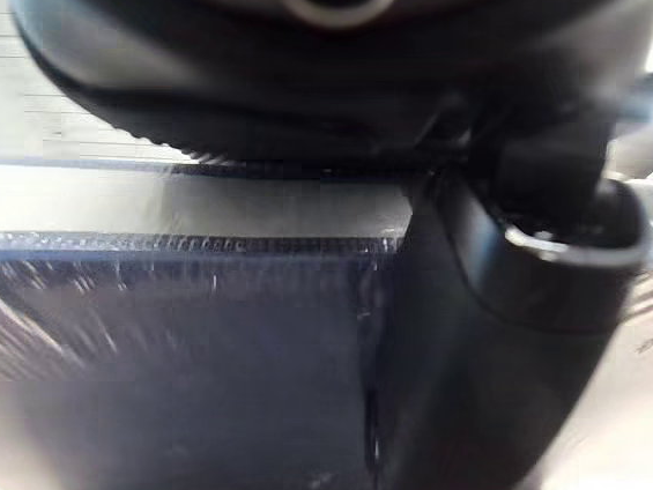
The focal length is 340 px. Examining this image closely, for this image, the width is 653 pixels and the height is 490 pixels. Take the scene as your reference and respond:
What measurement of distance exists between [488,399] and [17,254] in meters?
0.11

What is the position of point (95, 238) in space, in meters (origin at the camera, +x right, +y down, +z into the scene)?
(-0.060, -0.002, 0.090)

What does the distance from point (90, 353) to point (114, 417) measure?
6.5 centimetres

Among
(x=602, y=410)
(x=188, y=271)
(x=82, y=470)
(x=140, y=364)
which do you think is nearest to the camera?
(x=188, y=271)

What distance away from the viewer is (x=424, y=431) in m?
0.07

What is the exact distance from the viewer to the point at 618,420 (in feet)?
0.49

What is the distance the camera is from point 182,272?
0.09 metres

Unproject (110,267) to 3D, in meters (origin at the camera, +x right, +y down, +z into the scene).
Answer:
(-0.055, 0.006, 0.089)

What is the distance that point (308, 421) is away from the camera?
140mm

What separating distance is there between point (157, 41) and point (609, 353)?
0.15 metres

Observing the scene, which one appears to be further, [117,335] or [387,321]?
[117,335]

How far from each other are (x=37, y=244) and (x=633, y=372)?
20.0 centimetres

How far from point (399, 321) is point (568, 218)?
0.102 feet

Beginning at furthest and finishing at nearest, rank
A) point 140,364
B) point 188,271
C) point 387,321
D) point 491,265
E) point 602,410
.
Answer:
point 602,410
point 140,364
point 188,271
point 387,321
point 491,265

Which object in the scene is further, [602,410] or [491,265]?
[602,410]

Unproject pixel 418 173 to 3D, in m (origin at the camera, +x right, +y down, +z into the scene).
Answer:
(0.019, -0.014, 0.070)

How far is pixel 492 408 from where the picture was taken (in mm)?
58

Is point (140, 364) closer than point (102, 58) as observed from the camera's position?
No

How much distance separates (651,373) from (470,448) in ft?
0.38

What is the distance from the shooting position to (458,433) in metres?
0.06

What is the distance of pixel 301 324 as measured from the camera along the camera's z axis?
0.336 feet

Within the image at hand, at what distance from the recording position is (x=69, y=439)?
18.9cm

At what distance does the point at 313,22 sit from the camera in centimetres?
4.0
